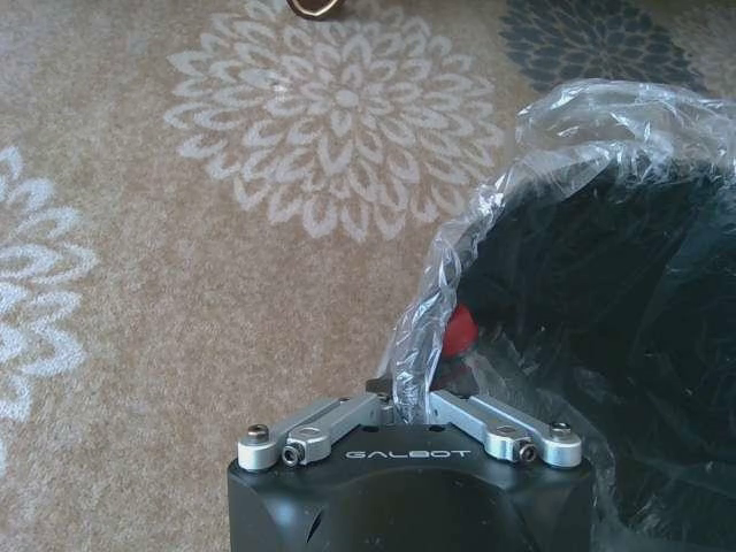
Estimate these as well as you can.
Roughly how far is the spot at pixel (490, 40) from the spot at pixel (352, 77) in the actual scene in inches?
Around 10.2 inches.
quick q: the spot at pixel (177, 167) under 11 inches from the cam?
No.
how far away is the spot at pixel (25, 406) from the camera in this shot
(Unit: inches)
Around 15.2 inches.
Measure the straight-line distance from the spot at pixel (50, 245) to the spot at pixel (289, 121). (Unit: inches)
Around 11.8 inches.
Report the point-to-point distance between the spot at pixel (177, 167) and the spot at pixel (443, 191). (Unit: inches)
Around 12.5 inches.
